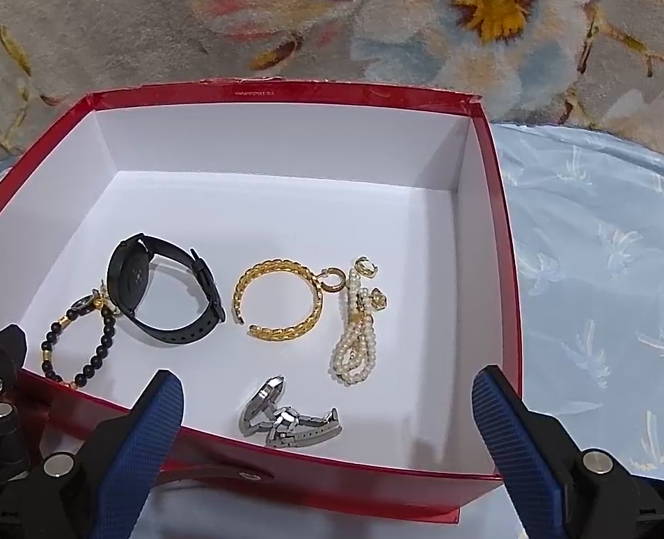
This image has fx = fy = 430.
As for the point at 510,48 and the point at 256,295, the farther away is the point at 510,48.
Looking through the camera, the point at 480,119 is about 256 mm away.
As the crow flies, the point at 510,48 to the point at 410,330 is 266 mm.
